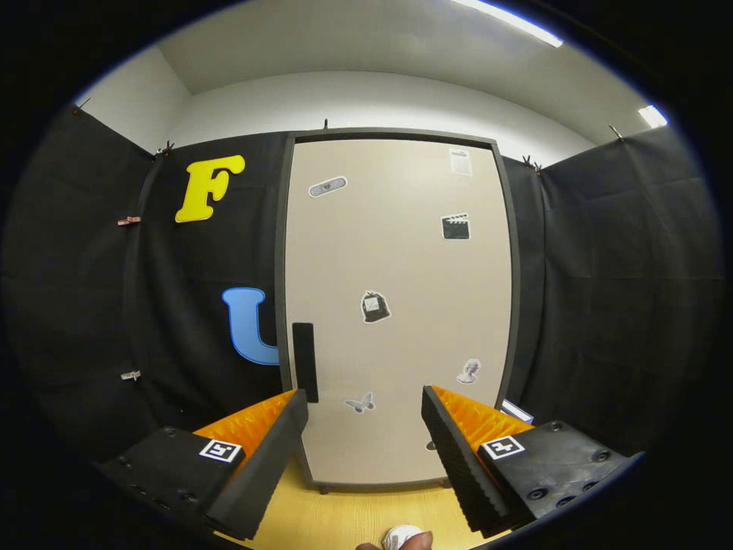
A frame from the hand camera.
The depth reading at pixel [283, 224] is 15.0 inches.
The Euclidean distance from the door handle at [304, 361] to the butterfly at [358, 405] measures 4.8 inches.
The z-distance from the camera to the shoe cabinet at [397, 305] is 14.5 inches.
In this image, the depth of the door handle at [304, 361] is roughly 14.4 inches.
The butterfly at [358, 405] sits 14.1 inches from the camera.
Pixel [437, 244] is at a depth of 14.5 inches.
